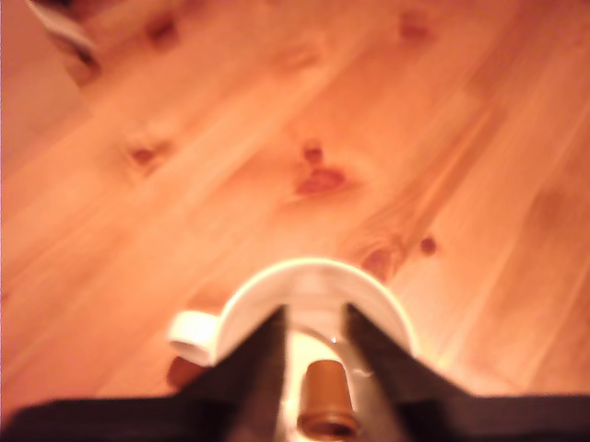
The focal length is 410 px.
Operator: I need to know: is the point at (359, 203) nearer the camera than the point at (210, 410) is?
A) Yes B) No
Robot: B
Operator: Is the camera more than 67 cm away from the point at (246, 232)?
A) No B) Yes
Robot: A
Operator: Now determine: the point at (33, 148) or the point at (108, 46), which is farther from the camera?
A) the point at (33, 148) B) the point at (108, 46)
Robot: B
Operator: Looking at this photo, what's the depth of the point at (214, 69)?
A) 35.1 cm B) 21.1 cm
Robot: A
